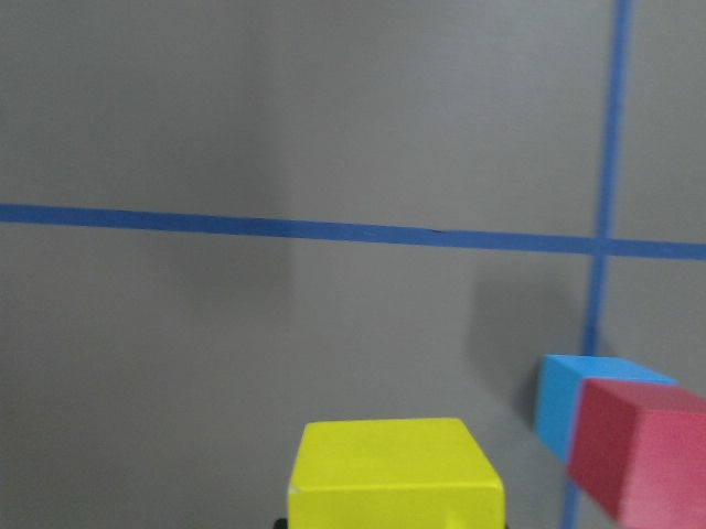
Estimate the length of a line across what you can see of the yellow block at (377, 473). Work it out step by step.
Real size ≈ 5.1 cm
Opposite edges: (292, 473), (496, 473)
Size in the image = 496 − 292 = 204 px
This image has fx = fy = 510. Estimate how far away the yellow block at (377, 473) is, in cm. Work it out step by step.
Depth = focal length × real size ÷ size in the image = 510 × 5.1 ÷ 204 = 12.8 cm
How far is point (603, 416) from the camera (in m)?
0.251
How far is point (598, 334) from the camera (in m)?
0.308
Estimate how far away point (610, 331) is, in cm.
30.9
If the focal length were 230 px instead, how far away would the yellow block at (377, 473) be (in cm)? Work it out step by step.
Depth = focal length × real size ÷ size in the image = 230 × 5.1 ÷ 204 = 5.8 cm
